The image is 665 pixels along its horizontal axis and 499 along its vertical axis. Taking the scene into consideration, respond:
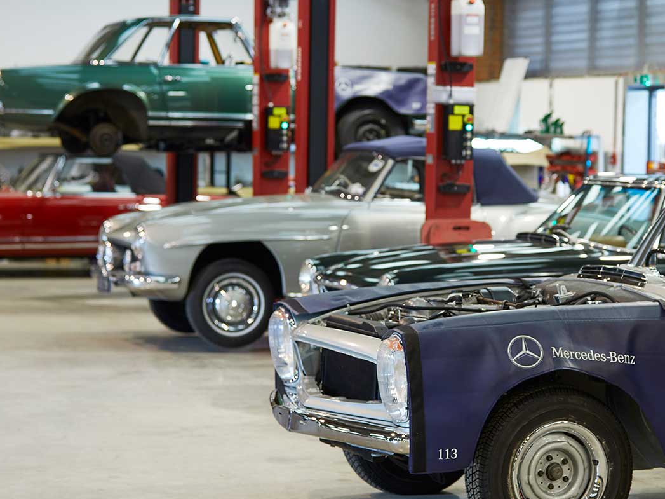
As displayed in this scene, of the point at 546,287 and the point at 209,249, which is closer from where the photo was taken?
the point at 546,287

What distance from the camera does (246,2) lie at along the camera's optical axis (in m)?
22.1

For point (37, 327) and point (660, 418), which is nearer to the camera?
point (660, 418)

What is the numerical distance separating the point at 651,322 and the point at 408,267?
11.3 feet

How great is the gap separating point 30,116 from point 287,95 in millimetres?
2583

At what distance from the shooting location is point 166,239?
10.7 m

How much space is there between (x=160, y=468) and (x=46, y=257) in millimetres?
9968

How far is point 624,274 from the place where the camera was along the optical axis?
5.85m

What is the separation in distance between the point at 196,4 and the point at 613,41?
6.35 meters

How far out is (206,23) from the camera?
14858 mm

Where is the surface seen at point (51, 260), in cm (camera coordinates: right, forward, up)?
(-397, 1941, -16)

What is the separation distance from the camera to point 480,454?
5057 millimetres

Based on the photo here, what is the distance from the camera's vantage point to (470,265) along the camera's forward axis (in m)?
8.28

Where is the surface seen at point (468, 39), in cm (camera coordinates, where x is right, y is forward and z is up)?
(109, 1081, 168)

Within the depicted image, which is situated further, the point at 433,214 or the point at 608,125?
the point at 608,125

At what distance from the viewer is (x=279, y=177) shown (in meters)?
14.3

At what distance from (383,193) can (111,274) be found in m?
2.31

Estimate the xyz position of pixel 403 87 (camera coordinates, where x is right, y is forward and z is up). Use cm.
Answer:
(91, 1740, 208)

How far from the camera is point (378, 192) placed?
36.9ft

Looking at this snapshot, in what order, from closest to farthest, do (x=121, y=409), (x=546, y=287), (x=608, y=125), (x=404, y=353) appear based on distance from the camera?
(x=404, y=353) < (x=546, y=287) < (x=121, y=409) < (x=608, y=125)

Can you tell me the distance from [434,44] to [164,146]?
4.91m

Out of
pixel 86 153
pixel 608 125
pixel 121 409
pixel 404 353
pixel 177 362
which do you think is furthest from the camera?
pixel 608 125

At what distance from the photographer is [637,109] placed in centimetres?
1814
